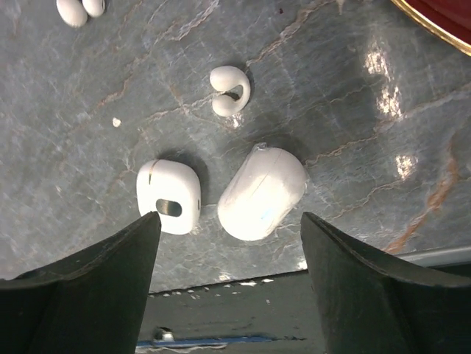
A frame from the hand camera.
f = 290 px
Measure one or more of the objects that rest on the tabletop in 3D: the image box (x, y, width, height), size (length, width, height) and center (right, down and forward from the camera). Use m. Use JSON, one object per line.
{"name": "white computer mouse", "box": [217, 145, 90, 96], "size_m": [0.062, 0.038, 0.025], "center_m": [0.016, 0.009, 0.178]}

